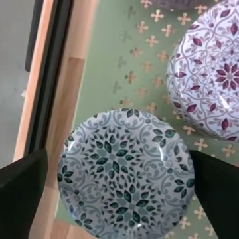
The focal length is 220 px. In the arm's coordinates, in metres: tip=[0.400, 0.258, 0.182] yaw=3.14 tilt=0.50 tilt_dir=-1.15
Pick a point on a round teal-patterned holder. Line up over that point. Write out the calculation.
Round teal-patterned holder: at (127, 174)
Where the gripper would land: (118, 159)
Gap right in the picture ≈ 0.006 m
Gap up in the picture ≈ -0.004 m
Picture right, in the arm's axes = (cos(yaw), sin(yaw)) = (cos(3.14), sin(3.14)) = (-1.000, 0.002)
Picture up, in the arm's axes = (-sin(yaw), cos(yaw)) = (-0.002, -1.000)
Move = gap right × picture right + gap up × picture up = 0.006 × (-1.000, 0.002) + (-0.004) × (-0.002, -1.000) = (-0.006, 0.004) m
Target = tip + move = (0.400, 0.258) + (-0.006, 0.004) = (0.394, 0.262) m
Distance to move = √((-0.006)² + 0.004²) = 0.007 m
Already lined up (within 0.02 m)? 0.007 < 0.02, so yes
